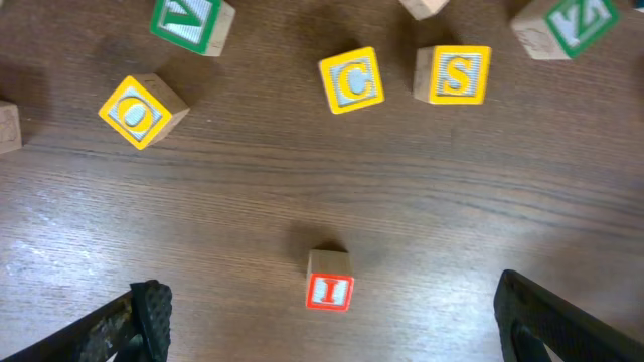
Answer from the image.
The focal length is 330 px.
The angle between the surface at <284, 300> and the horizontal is 0 degrees.
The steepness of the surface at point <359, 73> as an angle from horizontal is 4 degrees.
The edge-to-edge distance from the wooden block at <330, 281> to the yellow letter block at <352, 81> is 10.4 cm.
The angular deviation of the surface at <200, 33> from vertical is 87 degrees.
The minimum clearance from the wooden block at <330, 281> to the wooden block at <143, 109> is 12.3 cm.
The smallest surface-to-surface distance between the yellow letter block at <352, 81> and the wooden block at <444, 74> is 2.4 cm.
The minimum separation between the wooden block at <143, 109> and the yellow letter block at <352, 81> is 8.4 cm.
